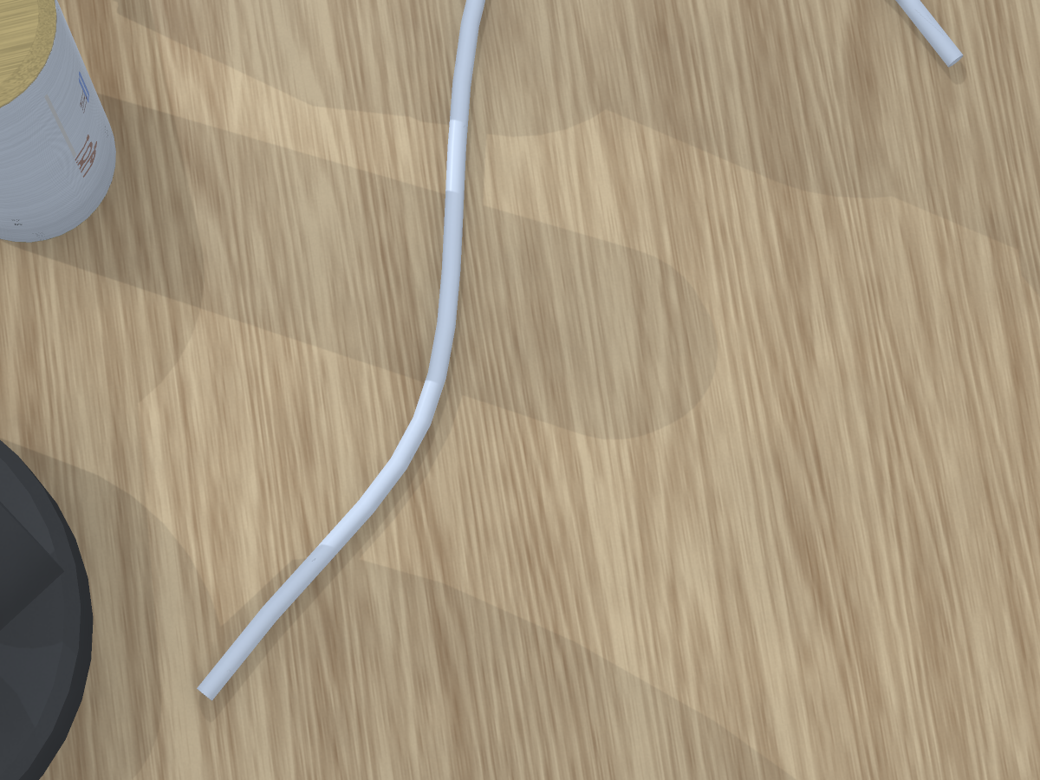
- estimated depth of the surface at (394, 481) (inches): 33.1
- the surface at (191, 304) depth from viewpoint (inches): 33.7
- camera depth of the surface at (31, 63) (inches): 28.8
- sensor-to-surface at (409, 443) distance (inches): 33.2
